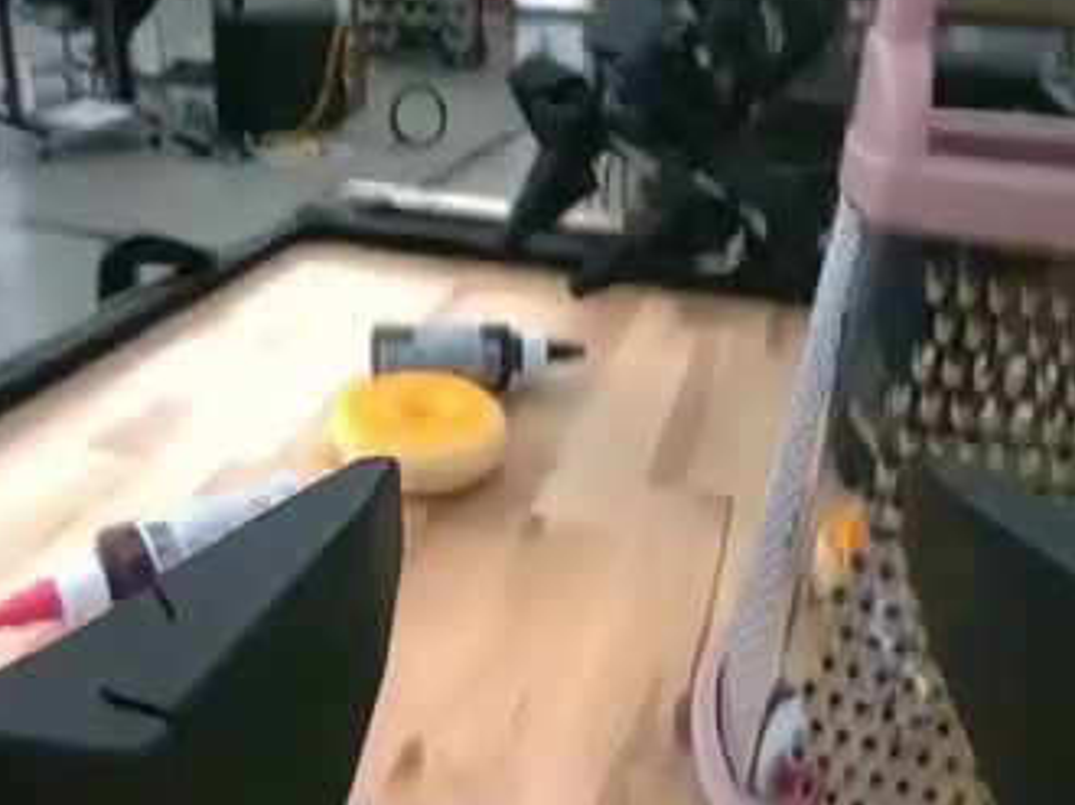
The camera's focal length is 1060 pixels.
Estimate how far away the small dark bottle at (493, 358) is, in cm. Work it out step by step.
True span: about 11.1 cm
Edges: (372, 358), (565, 358)
Apparent span = 565 - 372 = 193 px
Depth = focal length * true span / apparent span = 1060 * 11.1 / 193 = 61.0 cm
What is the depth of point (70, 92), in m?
4.855
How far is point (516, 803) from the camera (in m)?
0.319
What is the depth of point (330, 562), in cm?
8.2
